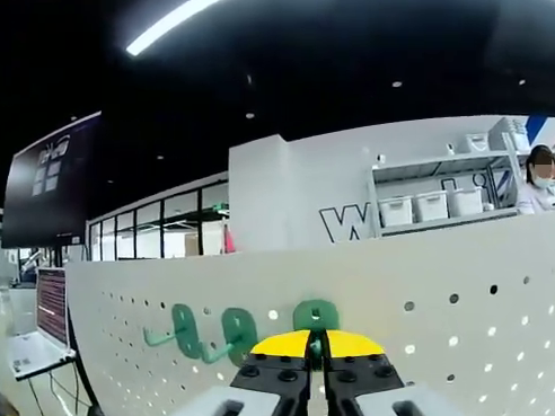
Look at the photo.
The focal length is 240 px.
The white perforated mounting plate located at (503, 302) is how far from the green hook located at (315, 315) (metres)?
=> Straight line: 0.112m.
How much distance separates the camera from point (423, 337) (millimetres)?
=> About 96mm from the camera.
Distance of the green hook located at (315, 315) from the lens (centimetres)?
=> About 12.0cm from the camera.
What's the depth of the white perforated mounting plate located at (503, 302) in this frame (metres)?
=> 0.079m.
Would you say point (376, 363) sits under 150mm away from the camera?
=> yes
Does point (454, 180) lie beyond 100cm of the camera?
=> yes
